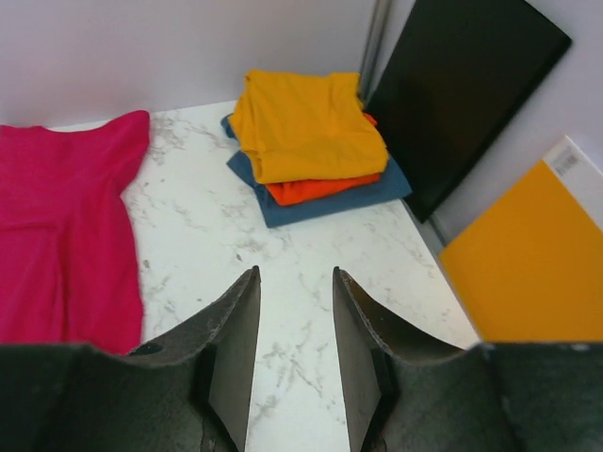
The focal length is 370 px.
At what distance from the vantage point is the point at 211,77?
0.664m

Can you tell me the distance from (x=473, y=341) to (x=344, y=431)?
0.208 metres

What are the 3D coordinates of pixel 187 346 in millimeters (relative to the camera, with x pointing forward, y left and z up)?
(76, 23, -25)

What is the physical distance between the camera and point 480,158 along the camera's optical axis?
1.661 ft

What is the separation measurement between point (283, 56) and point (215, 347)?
0.687 metres

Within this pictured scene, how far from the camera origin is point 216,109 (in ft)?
2.291

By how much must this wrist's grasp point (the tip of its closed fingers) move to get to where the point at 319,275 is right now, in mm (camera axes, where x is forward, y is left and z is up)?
(373, -30, -48)

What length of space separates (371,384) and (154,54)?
2.176 ft

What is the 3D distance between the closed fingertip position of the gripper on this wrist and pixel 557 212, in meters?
0.370

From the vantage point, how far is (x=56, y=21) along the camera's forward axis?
51.9cm

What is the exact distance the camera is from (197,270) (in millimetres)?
513

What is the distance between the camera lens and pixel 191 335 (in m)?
0.084

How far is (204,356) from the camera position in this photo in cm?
7.0

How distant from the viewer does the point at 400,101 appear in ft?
1.953

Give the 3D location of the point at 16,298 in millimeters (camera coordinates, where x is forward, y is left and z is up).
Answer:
(462, 359, -92)

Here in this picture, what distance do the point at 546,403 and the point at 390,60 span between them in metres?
0.651

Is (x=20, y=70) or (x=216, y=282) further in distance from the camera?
(x=20, y=70)

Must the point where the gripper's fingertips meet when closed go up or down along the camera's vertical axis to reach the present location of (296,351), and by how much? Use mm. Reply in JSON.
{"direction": "down", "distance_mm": 136}

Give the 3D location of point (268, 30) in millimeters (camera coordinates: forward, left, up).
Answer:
(625, 54, 335)

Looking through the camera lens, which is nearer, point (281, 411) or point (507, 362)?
point (507, 362)

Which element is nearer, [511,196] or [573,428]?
[573,428]

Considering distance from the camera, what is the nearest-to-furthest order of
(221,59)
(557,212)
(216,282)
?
1. (557,212)
2. (216,282)
3. (221,59)

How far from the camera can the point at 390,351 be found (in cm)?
7.0

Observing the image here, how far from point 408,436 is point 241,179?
0.571 meters

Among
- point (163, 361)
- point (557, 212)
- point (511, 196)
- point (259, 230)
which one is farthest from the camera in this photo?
point (259, 230)

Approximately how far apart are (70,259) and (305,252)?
32.2 cm

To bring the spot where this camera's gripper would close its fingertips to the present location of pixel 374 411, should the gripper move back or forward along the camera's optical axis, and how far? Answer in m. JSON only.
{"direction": "back", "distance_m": 0.079}
